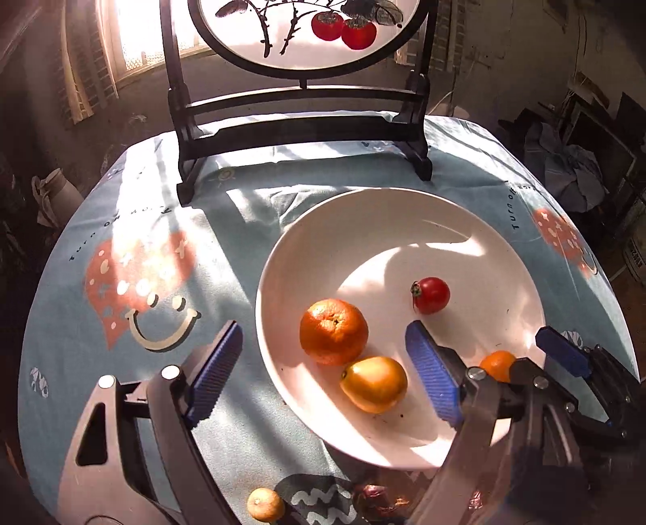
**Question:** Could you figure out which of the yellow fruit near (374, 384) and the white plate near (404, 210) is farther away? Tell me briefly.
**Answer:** The white plate is further.

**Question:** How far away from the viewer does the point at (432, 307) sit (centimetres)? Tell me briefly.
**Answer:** Roughly 18.1 cm from the viewpoint.

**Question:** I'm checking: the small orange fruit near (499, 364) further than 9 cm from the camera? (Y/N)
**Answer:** Y

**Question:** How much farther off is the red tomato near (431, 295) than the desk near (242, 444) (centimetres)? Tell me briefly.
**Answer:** I'd say 4.7 cm.

